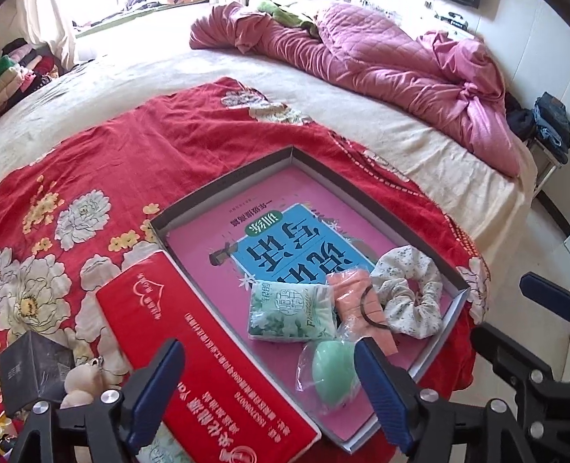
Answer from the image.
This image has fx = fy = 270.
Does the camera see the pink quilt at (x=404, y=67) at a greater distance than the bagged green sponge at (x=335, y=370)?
yes

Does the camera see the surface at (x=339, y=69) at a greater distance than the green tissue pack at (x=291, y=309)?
yes

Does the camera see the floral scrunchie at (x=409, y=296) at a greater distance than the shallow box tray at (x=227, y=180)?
no

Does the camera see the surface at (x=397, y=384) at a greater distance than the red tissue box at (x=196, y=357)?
no

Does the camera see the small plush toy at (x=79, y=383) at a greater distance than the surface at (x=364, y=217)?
no

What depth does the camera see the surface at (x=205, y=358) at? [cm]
~14.5 cm

